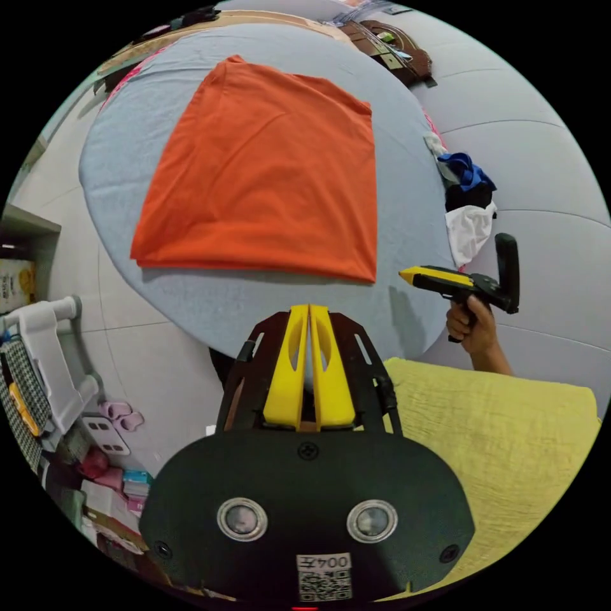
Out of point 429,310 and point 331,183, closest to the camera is point 331,183.
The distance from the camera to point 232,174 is 7.2 inches.
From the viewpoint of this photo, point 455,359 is 31.7 inches away.
